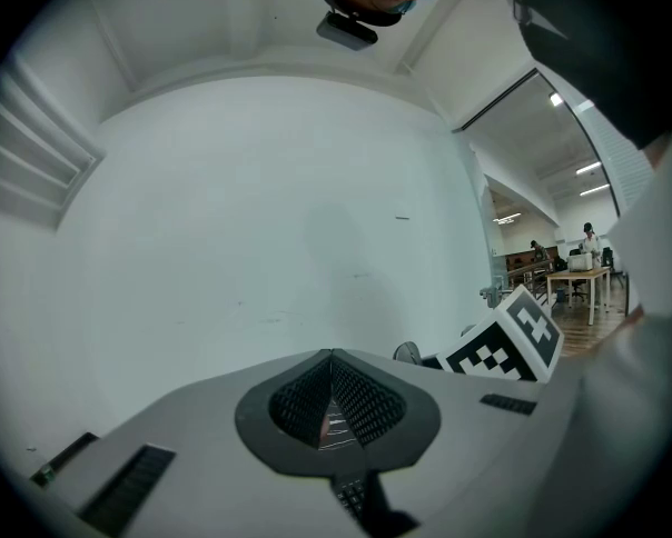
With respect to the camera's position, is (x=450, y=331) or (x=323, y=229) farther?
(x=450, y=331)

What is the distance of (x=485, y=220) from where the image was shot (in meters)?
1.064

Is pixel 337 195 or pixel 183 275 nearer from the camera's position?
pixel 183 275

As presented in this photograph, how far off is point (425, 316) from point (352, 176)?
2.652ft

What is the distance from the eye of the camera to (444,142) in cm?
102.5

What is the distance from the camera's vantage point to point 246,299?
0.594 metres

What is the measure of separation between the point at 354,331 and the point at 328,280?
25.0 cm

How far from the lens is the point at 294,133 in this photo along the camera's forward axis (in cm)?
69.5

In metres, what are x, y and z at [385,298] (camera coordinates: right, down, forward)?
(0.229, 0.136, 0.751)

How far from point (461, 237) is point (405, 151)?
0.653m

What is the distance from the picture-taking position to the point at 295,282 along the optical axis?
25.65 inches

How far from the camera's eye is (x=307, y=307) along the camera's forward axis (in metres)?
0.657

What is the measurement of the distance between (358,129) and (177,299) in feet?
4.063

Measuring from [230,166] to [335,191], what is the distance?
49.1 centimetres

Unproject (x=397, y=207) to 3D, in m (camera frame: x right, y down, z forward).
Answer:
(0.321, -0.321, 0.816)

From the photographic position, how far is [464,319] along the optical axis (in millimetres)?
891

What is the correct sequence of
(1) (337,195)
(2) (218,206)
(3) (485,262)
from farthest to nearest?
1. (3) (485,262)
2. (1) (337,195)
3. (2) (218,206)

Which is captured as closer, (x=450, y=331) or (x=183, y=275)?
(x=183, y=275)

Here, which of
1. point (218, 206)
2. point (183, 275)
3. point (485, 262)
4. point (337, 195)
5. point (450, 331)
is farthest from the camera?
point (485, 262)

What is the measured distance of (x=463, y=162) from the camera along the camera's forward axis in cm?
106.6

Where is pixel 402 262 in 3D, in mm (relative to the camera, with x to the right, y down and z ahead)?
(325, -30, 792)

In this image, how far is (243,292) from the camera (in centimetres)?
59.3

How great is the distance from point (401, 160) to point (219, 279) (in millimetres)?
1119
